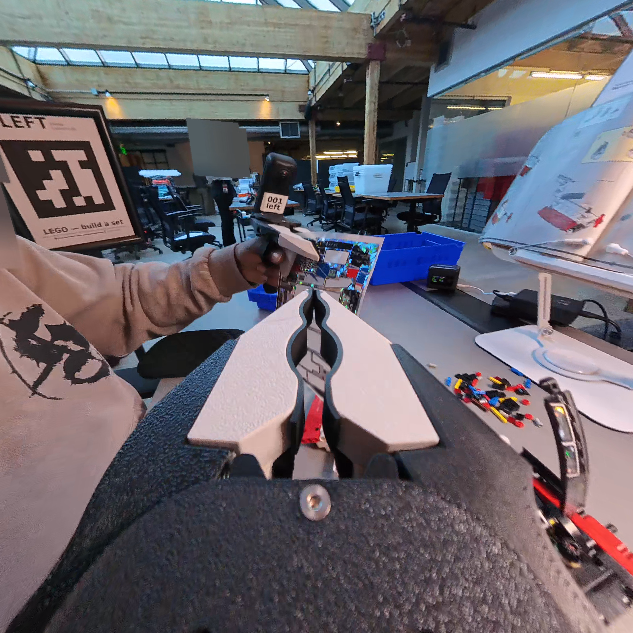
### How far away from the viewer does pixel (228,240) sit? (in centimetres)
408.0 cm

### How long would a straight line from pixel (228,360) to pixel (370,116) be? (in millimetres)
6193 mm

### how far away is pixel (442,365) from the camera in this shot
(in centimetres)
42.9 cm

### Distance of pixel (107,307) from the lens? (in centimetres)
41.5 cm

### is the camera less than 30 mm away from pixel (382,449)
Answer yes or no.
no

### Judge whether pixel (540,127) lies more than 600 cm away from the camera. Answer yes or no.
no

